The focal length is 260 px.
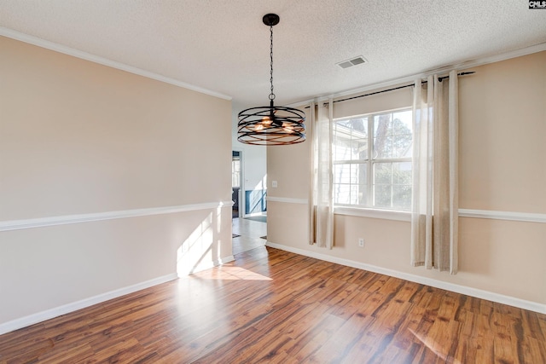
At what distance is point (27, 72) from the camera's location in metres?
2.33

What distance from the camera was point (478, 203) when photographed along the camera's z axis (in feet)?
9.29

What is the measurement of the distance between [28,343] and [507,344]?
3881mm

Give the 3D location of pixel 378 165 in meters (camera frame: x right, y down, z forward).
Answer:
(1.50, -0.23, 3.64)

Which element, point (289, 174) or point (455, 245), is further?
point (289, 174)

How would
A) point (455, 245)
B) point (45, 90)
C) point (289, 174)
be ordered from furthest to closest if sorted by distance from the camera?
point (289, 174) → point (455, 245) → point (45, 90)

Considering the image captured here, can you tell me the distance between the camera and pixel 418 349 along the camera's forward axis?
202 centimetres

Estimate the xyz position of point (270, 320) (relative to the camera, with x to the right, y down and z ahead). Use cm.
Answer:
(-3, 131, 242)

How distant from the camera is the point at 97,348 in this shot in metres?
2.04

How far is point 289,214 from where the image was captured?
4594 mm

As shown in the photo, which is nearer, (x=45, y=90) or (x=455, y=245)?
(x=45, y=90)

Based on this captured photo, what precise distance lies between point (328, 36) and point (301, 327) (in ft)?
8.66

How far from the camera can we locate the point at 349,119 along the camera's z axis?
394 centimetres

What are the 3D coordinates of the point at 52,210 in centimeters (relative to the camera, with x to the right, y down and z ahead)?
(-212, 28, 246)

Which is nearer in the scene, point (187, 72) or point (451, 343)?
point (451, 343)

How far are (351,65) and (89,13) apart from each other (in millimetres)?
2516

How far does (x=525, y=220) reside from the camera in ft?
8.51

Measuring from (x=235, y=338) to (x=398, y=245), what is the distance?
7.90ft

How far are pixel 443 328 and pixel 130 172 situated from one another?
11.6ft

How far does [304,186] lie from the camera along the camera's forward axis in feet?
14.4

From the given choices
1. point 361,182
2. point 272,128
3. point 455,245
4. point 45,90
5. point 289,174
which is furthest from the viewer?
point 289,174

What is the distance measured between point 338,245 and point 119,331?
116 inches

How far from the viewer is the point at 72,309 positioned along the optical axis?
8.37 feet
